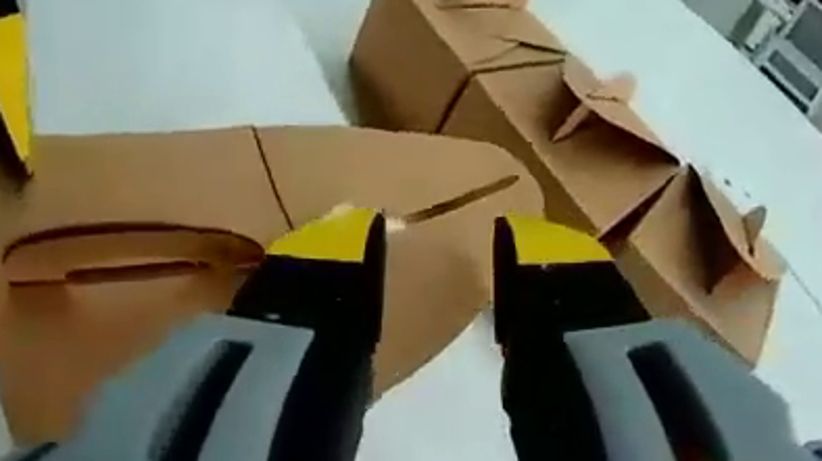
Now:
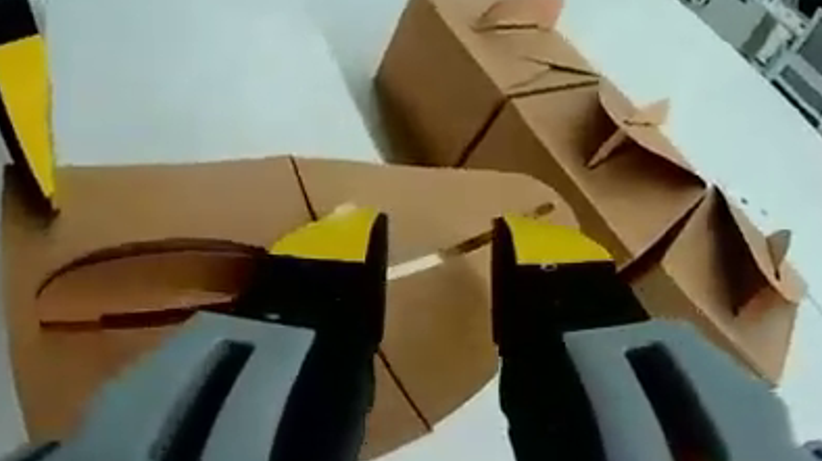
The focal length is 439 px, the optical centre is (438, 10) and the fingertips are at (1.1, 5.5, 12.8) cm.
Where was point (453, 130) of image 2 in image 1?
[424, 109]
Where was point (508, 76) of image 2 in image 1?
[473, 52]
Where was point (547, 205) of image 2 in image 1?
[512, 177]
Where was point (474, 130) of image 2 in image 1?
[442, 107]
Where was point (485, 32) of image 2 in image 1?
[450, 9]
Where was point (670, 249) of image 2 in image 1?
[639, 225]
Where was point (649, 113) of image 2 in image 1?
[614, 87]
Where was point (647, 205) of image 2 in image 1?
[614, 180]
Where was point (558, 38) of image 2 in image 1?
[528, 17]
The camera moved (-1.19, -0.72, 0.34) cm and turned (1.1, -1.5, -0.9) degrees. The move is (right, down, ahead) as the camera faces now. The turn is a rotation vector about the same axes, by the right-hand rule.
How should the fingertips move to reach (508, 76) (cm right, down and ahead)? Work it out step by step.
Match in image 1: (473, 52)
Lens distortion: small
Corrected for the turn = (473, 52) rotated by (-1.1, 1.5, 0.9) degrees = (484, 61)
Shift in x = 484 − 508 = -24 px
Pixels from centre = 484 − 438 = 46 px
Depth = (focal length × move right − pixels from centre × move ahead) / shift = (439 × (-1.19) − 46 × 0.34) / (-24) = (-522.41 − 15.64) / (-24) = -538.05 / (-24) = 22.4 cm
Right of the camera = (x − centre x) × depth / focal length = (508 − 438) × 22.4 / 439 = 3.6 cm
Down from the camera = (y − centre y) × depth / focal length = (76 − 10) × 22.4 / 439 = 3.4 cm
From the fingertips = (right, down, depth) − fingertips = (3.6, 3.4, 22.4) − (1.1, 5.5, 12.8) = (2.5, -2.1, 9.6) cm
Between the fingers? no
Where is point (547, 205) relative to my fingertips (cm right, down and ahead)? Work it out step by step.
Match in image 1: (512, 177)
Lens distortion: too large to triangulate
Estimated depth ≈ 14.2 cm
Right of the camera ≈ 3.9 cm
Down from the camera ≈ 6.9 cm
From the fingertips = (right, down, depth) − fingertips = (3.9, 6.9, 14.2) − (1.1, 5.5, 12.8) = (2.8, 1.4, 1.4) cm
Between the fingers? maybe
